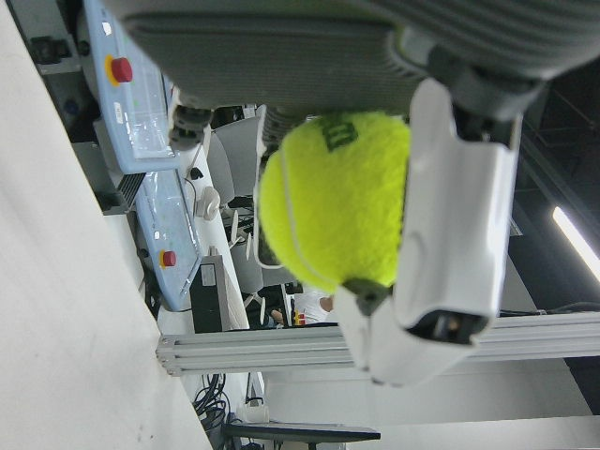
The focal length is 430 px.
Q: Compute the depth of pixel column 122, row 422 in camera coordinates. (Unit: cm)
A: Approximately 50.2 cm.
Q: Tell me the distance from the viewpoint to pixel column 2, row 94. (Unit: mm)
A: 351 mm from the camera.
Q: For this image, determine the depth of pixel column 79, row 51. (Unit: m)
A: About 0.483 m from the camera.
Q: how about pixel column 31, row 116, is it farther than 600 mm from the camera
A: No.
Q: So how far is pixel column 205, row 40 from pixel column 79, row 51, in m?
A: Close to 0.487 m.
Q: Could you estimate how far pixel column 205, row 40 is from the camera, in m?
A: That's 0.084 m.
